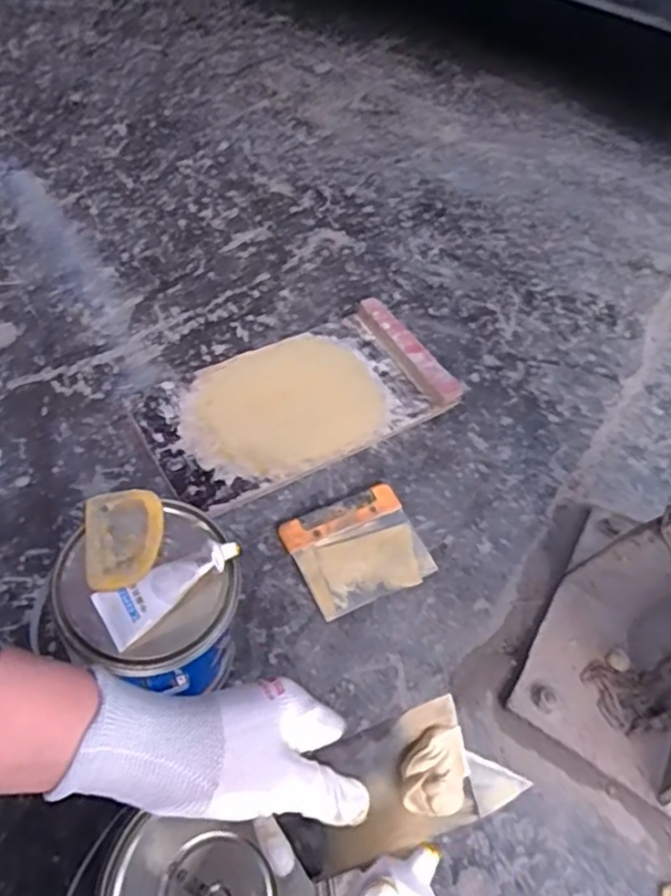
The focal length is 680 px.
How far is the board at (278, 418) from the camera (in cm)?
89.7
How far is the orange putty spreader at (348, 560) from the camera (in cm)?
78.4
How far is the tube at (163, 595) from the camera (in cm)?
56.1
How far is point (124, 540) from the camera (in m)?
0.583
